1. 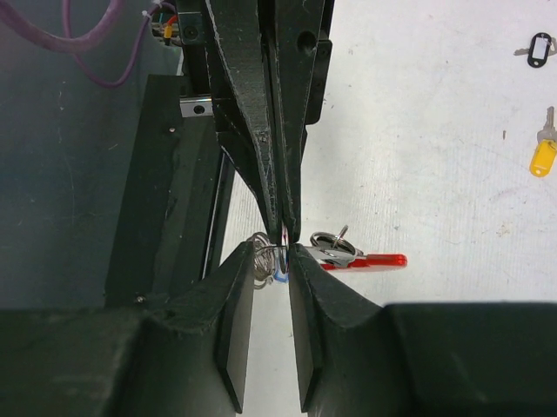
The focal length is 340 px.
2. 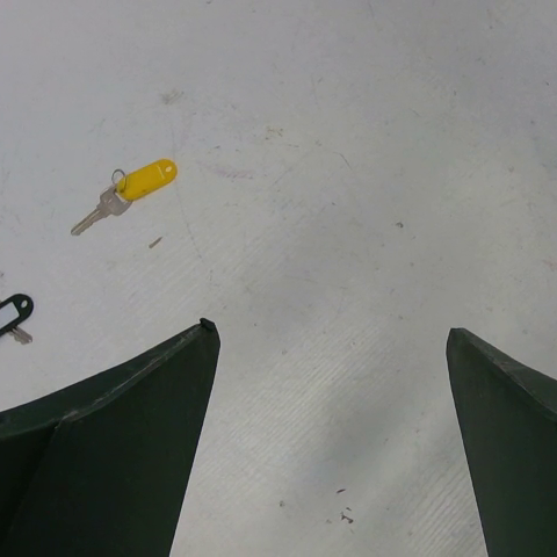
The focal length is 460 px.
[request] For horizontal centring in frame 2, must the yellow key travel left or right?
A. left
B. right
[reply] B
